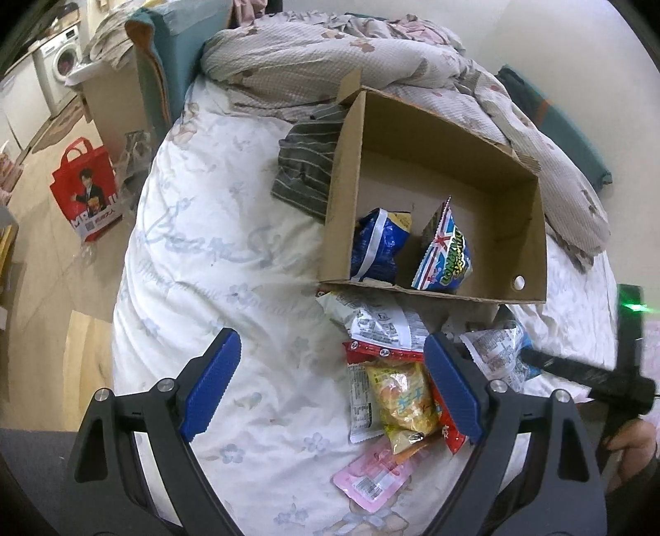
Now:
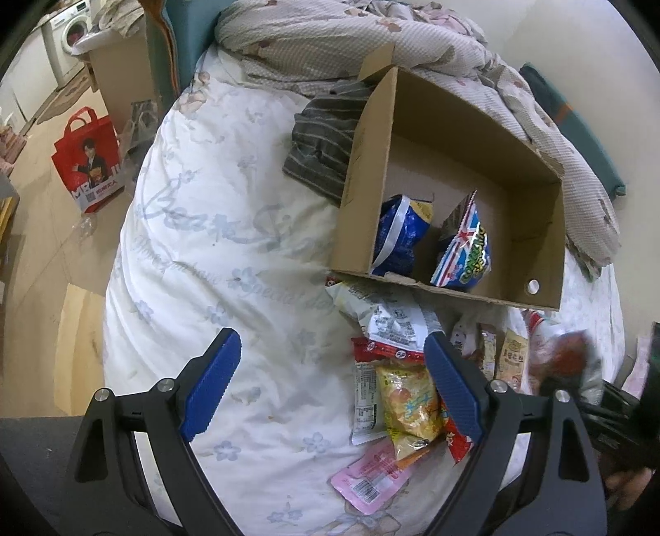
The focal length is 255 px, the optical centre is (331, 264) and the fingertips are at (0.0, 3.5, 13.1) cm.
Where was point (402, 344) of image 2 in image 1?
[385, 343]
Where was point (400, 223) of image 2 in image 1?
[379, 234]
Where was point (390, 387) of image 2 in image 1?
[381, 384]
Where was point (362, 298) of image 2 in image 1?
[347, 304]
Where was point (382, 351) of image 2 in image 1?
[366, 350]
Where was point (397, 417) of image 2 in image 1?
[390, 413]
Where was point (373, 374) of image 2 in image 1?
[364, 375]
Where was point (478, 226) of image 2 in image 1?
[455, 230]
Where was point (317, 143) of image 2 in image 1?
[300, 166]
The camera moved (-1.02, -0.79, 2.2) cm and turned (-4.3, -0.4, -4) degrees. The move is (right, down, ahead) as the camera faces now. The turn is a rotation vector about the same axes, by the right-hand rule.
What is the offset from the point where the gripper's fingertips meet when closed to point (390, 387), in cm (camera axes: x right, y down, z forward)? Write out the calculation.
Same point in image 1: (381, 384)
Lens distortion: large, but it has little effect on this depth
With the camera's turn undone = (381, 384) rotated by (4.3, 0.4, 4) degrees = (374, 365)
Parallax in y = 365 - 387 = -22 px
Pixels from centre = 365 - 264 = 101 px
Depth = (focal length * move down - pixels from centre * move ahead) / parallax = (255 * (-0.79) - 101 * 2.2) / (-22) = (-201.45 - 222.2) / (-22) = -423.65 / (-22) = 19.3 cm
Right of the camera ≈ 5.0 cm
Down from the camera ≈ 10.4 cm
From the fingertips = (right, down, depth) - fingertips = (5.0, 10.4, 19.3) - (0.0, 3.5, 13.1) = (5.0, 6.9, 6.2) cm
Between the fingers? no
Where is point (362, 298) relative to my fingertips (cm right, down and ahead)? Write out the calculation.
Same point in image 1: (347, 304)
Lens distortion: small
With the camera's turn undone = (347, 304) rotated by (4.3, 0.4, 4) degrees = (346, 286)
Parallax in x = 346 - 362 = -16 px
Pixels from centre = 346 - 331 = 15 px
Depth = (focal length * move right - pixels from centre * move ahead) / parallax = (255 * (-1.02) - 15 * 2.2) / (-16) = (-260.1 - 33) / (-16) = -293.1 / (-16) = 18.3 cm
Right of the camera = (x - centre x) * depth / focal length = (362 - 331) * 18.3 / 255 = 2.2 cm
Down from the camera = (y - centre y) * depth / focal length = (298 - 264) * 18.3 / 255 = 2.4 cm
From the fingertips = (right, down, depth) - fingertips = (2.2, 2.4, 18.3) - (0.0, 3.5, 13.1) = (2.2, -1.1, 5.2) cm
Between the fingers? no
